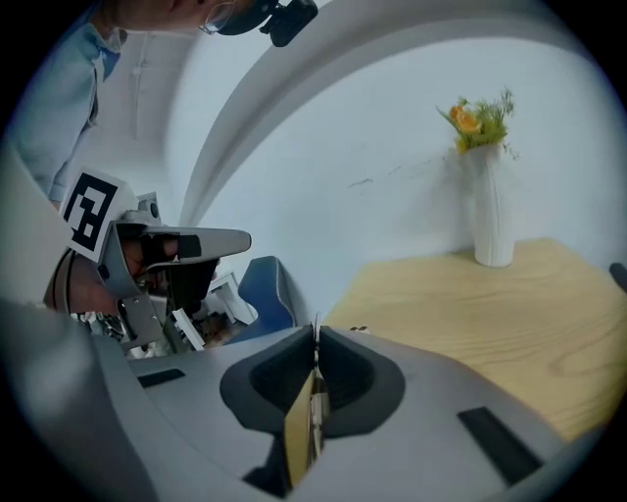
**Question:** whats closer to the camera the spot at (285,257) or the spot at (425,347)
Reply in plain English.
**Answer:** The spot at (425,347), it seems.

**Question:** Looking at this photo, what's the depth of the spot at (386,206) (inches)? Reply in plain English.
**Answer:** It's roughly 15.9 in from the lens.

**Question:** Depth to the spot at (384,324), please. Use inches. Reply in plain English.
**Answer:** Around 9.2 in.

**Question:** Distance between the spot at (301,319) and the spot at (425,347) please
Use inches. Reply in plain English.
**Answer:** Around 31.2 in, point to point.

**Question:** Judging by depth only, is the spot at (396,160) nearer to the viewer than the spot at (239,274)? Write 1 for yes and 0 for no.
**Answer:** 1

**Question:** depth from camera for the spot at (301,319)
Use inches. Reply in plain English.
**Answer:** The camera is 33.7 in from the spot at (301,319).

